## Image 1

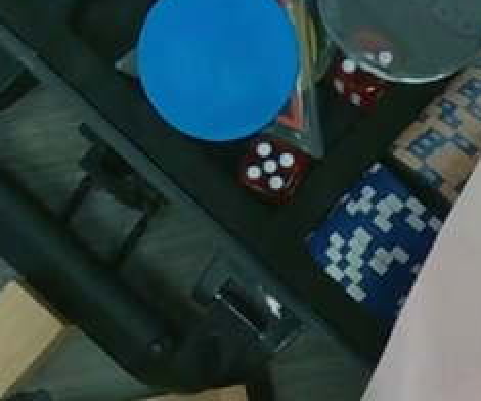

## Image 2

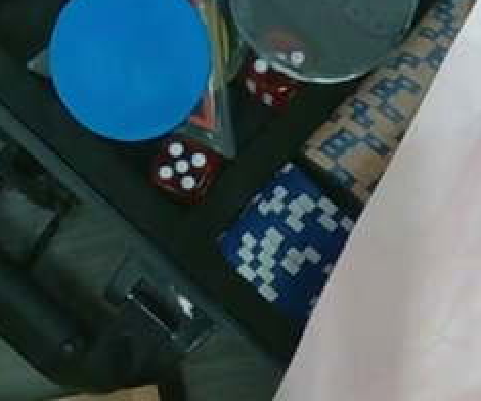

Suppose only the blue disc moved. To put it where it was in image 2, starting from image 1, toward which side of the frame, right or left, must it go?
left
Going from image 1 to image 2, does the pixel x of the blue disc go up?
no
